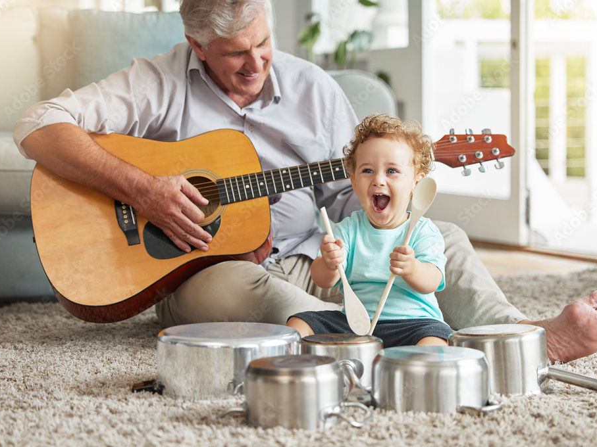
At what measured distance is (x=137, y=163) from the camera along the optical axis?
127 cm

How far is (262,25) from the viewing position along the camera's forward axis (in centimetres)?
127

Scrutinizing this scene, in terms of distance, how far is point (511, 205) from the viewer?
9.13 feet

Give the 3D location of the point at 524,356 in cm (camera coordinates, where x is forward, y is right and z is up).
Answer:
(85, 30, -17)

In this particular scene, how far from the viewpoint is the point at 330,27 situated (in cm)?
393

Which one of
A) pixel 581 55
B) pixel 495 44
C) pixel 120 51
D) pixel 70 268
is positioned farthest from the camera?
pixel 581 55

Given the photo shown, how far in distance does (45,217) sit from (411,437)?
2.69 ft

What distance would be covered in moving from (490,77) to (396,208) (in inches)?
83.2

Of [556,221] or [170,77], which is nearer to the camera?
[170,77]

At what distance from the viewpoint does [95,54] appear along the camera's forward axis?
6.60 ft

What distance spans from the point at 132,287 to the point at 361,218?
1.44 feet

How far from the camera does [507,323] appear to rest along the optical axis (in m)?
1.08

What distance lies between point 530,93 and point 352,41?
1038 mm

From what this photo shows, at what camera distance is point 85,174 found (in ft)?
4.01

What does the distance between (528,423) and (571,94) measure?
3672mm

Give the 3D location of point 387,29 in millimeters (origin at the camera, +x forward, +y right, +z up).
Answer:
(3437, 472, 1030)

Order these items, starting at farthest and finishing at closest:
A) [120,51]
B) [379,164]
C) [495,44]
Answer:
[495,44] > [120,51] > [379,164]

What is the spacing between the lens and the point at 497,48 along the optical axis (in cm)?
285

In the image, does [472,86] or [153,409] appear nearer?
[153,409]

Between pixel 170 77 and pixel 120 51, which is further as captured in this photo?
pixel 120 51

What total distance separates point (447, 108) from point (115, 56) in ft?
5.71

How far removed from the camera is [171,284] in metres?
1.23

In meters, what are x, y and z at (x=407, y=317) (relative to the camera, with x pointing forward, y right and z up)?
(0.99, 0.17, -0.14)
